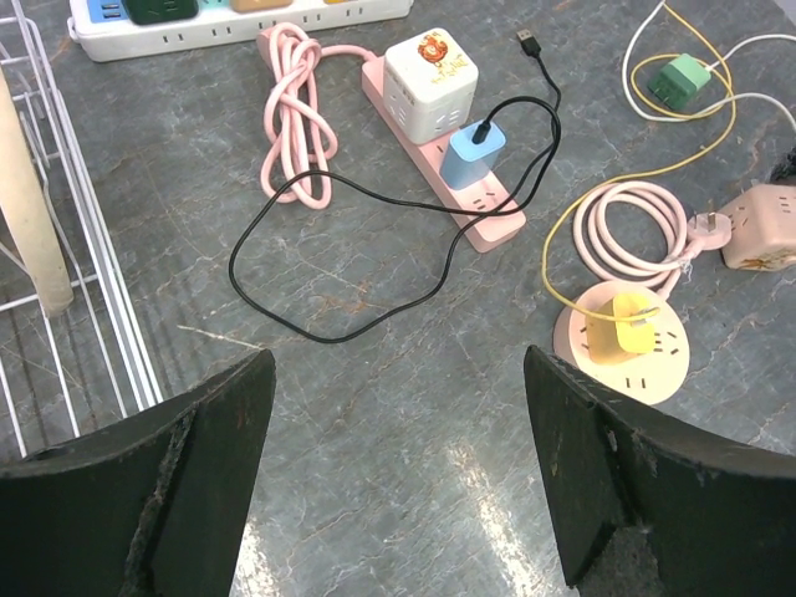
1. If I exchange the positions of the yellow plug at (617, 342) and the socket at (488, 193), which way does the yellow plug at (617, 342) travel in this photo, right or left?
left
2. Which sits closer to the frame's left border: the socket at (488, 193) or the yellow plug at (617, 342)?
the socket
